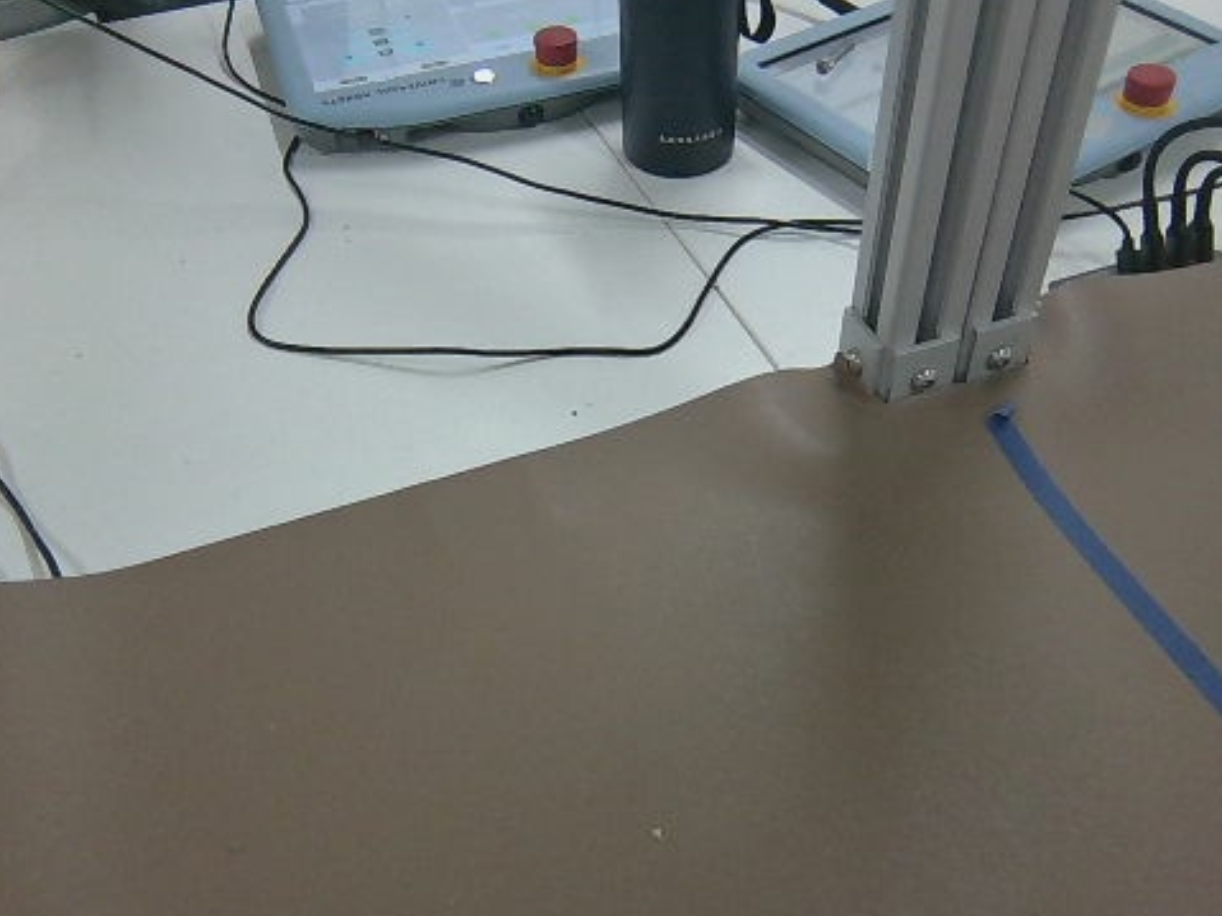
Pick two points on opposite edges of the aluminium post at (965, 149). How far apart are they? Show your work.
True span ≈ 6.6 cm
Edges: (876, 135), (1072, 167)
Apparent span = √((1072 − 876)² + (167 − 135)²) = 199 px
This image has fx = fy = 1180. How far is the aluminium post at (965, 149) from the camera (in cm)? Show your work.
Depth = focal length × true span ÷ apparent span = 1180 × 6.6 ÷ 199 = 39.1 cm
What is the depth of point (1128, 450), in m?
0.42
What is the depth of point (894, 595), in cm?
37.7
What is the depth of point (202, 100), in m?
0.82
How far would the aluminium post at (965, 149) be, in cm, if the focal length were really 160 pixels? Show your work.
Depth = focal length × true span ÷ apparent span = 160 × 6.6 ÷ 199 = 5.3 cm
